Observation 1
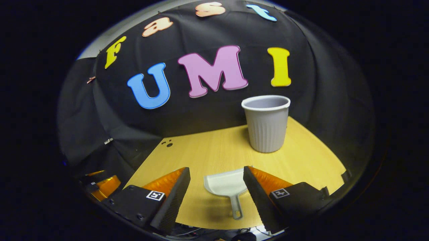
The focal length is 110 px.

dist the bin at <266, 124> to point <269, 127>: 0.019 metres
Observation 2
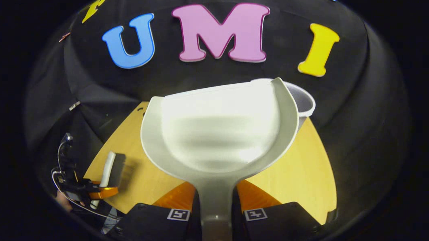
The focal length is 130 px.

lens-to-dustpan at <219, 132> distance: 0.165 metres
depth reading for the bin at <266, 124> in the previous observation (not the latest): 0.356 metres
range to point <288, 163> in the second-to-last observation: 0.353 metres
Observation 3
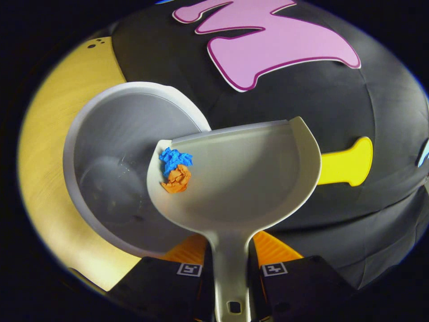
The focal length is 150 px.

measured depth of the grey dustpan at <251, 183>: 0.163 metres
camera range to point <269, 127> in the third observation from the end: 0.360 metres
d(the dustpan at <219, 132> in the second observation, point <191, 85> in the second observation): 0.420 metres
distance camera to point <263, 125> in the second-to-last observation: 0.154 metres
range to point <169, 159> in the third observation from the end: 0.533 metres
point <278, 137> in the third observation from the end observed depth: 0.381 metres
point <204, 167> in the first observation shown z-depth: 0.474 metres
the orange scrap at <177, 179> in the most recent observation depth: 0.187 metres
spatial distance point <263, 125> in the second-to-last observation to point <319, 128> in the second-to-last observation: 0.809 metres
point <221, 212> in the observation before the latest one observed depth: 0.076 metres
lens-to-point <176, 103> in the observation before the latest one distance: 0.195 metres
